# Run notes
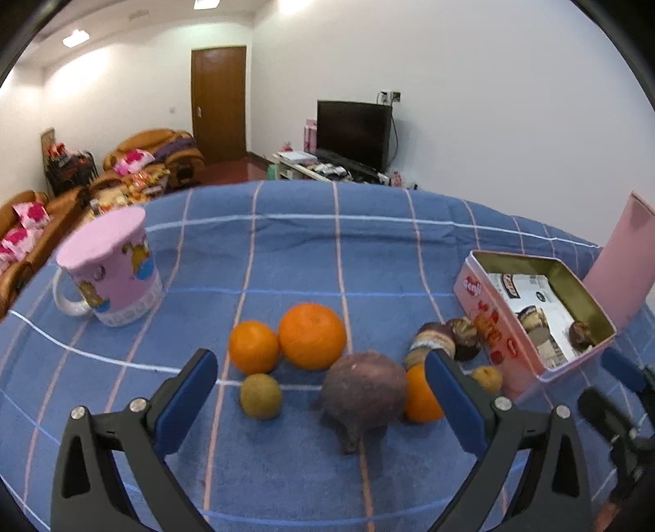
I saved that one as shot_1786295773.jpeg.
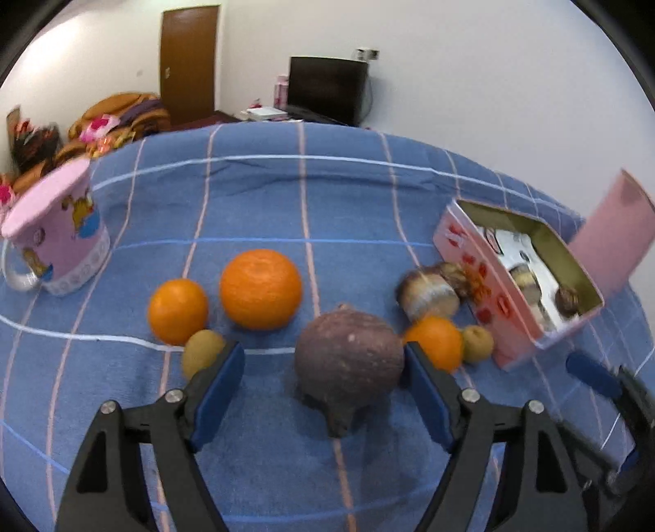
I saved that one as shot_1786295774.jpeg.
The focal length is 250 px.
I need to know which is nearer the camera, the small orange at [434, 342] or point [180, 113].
Going with the small orange at [434, 342].
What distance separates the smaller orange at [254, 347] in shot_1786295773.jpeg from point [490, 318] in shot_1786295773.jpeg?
I'd say 192 mm.
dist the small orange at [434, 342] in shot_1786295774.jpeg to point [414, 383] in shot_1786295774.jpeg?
Around 34 mm, point to point.
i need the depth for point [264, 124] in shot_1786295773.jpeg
It's about 3033 mm away.
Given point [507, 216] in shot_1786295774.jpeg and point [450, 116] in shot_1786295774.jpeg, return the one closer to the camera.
Should be point [507, 216] in shot_1786295774.jpeg.
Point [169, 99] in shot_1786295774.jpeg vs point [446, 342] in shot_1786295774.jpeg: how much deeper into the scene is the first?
by 2374 mm
